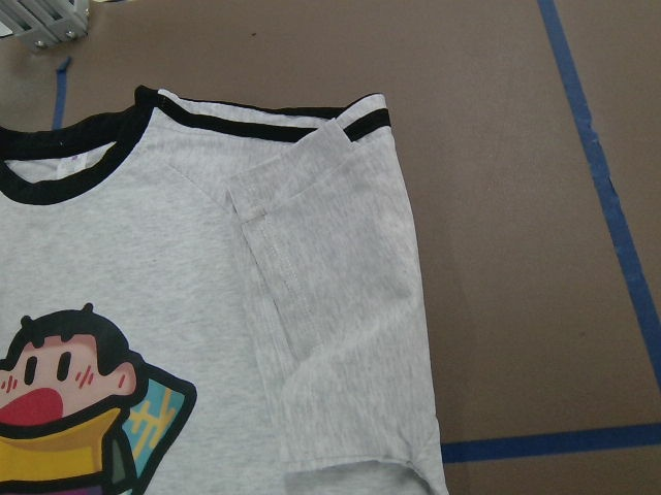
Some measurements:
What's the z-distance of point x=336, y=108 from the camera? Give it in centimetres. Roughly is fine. 34 cm
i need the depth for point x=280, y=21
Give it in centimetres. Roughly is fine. 39 cm
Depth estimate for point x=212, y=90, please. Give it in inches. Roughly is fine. 15 in
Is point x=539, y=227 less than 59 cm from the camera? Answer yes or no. Yes
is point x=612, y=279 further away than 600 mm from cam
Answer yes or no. No
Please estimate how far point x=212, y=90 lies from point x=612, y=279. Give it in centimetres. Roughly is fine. 31 cm
